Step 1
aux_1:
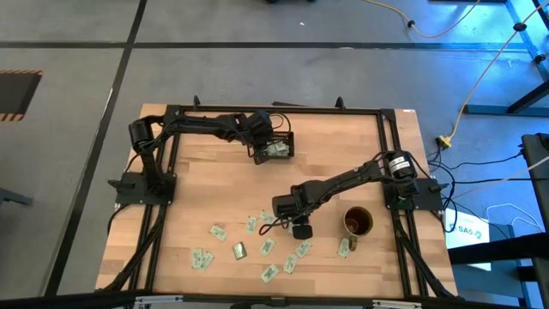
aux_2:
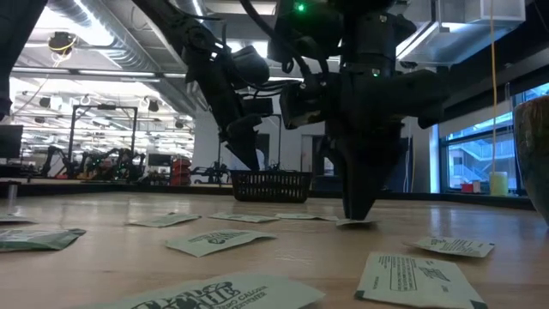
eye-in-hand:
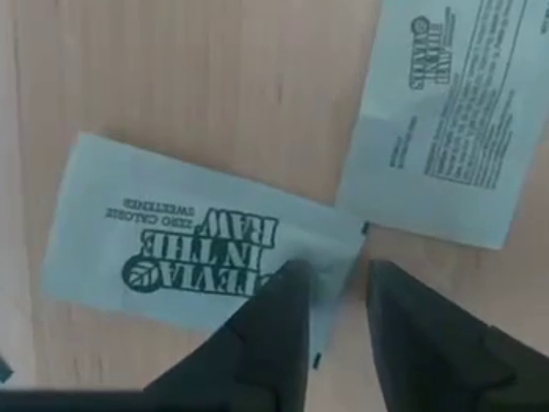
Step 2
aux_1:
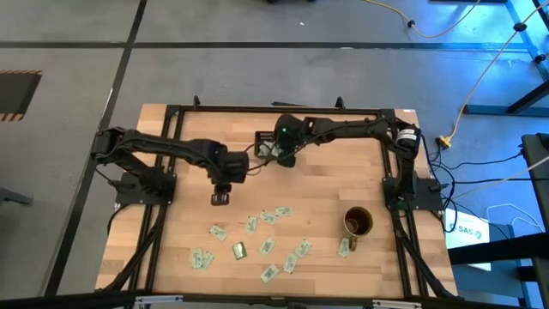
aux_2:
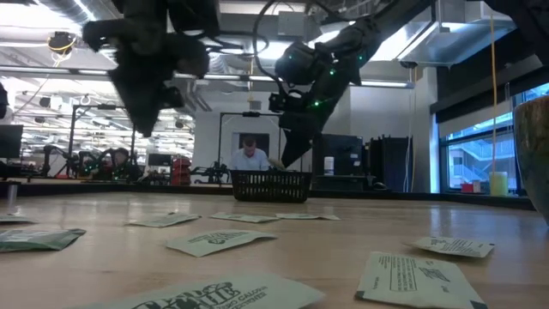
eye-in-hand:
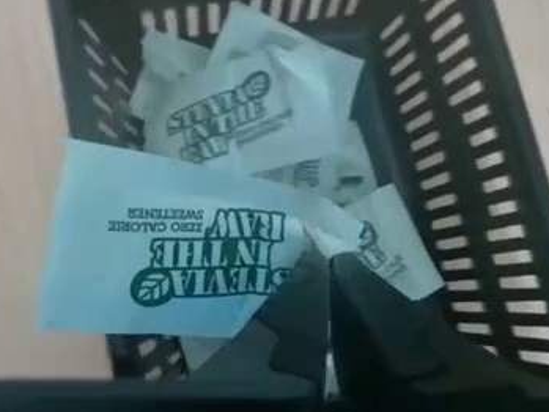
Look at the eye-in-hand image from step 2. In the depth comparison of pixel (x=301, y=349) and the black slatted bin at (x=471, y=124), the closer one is pixel (x=301, y=349).
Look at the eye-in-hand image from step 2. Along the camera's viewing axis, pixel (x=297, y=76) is 138mm out.
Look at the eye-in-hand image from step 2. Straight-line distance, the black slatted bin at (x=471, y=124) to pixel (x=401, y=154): 34mm.
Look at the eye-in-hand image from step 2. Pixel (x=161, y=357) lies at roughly 134mm from the camera.
